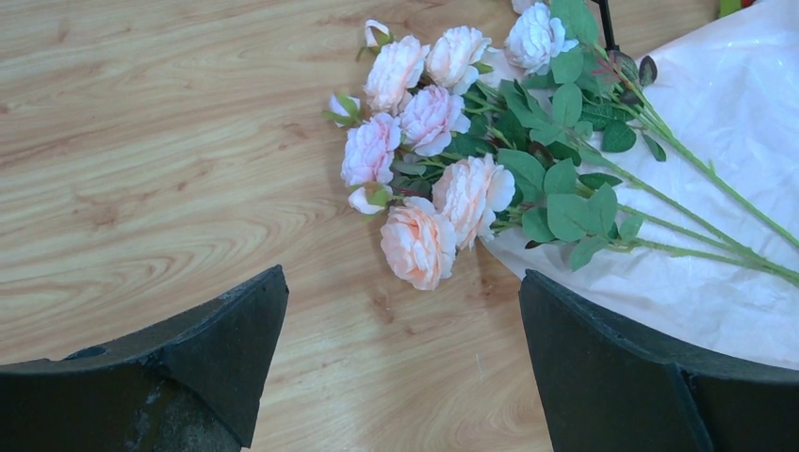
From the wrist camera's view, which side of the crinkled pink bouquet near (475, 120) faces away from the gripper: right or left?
right

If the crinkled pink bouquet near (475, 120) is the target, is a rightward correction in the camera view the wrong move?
no

